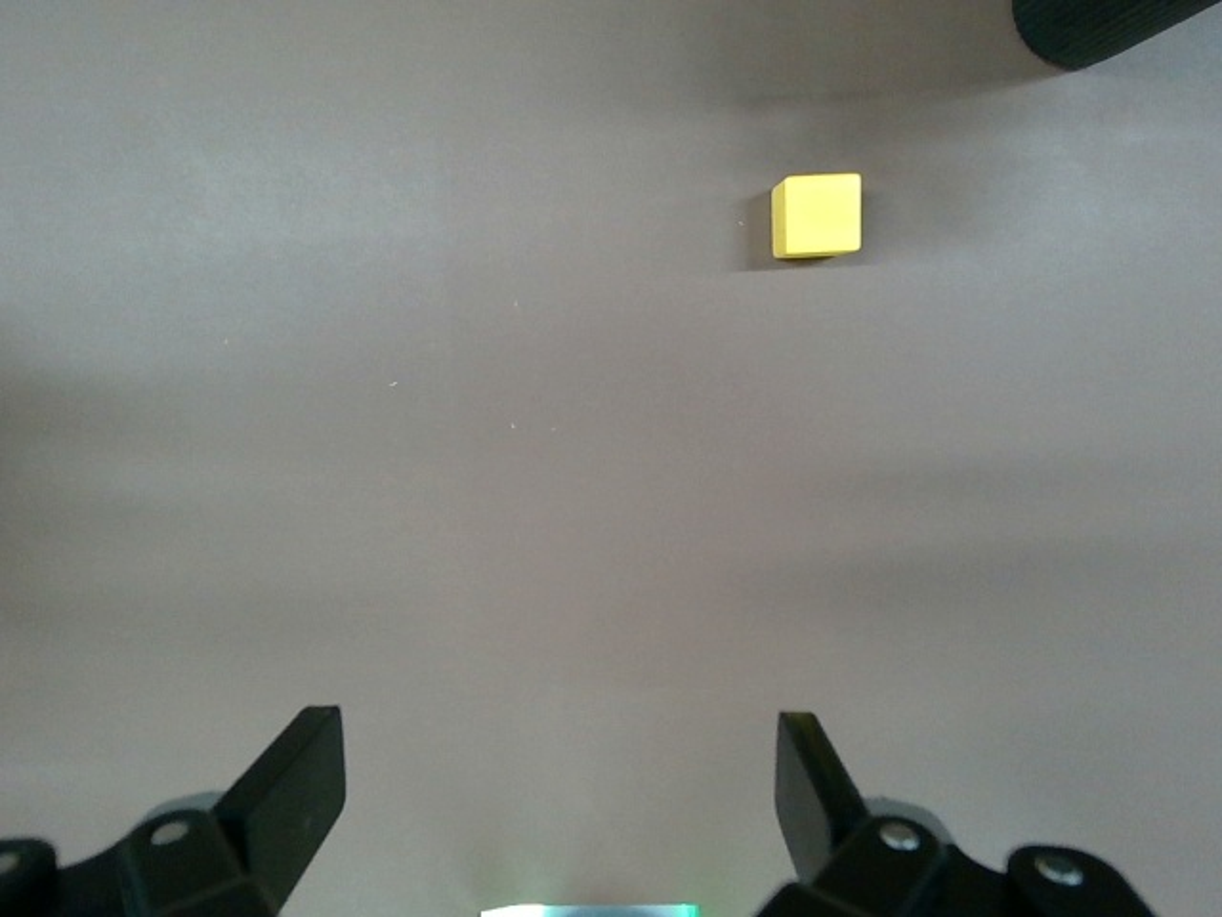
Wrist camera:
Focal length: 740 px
<question>Once the picture is given a quarter turn to the right, is the dark cylinder at (1072, 33) positioned higher or lower than the yellow block at (816, 209)?</question>
<answer>Lower.</answer>
<question>Which way does the dark cylinder at (1072, 33) slide in the picture if it's pulled away from the yellow block at (816, 209), left or right?</question>
<answer>Right.</answer>
<question>Which is safer from a crop that removes the top part of the photo, the yellow block at (816, 209) or the dark cylinder at (1072, 33)?</question>
<answer>The yellow block.</answer>
